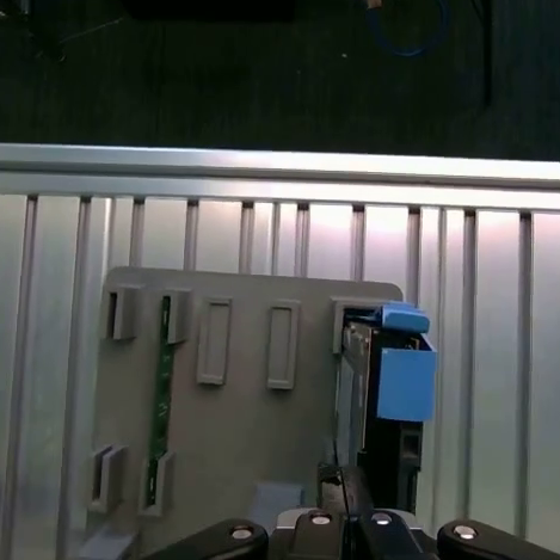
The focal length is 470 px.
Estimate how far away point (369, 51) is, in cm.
115.8
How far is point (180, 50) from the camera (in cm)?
116.3
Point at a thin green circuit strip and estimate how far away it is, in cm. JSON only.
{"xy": [162, 377], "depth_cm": 30.5}
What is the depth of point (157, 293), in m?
0.325
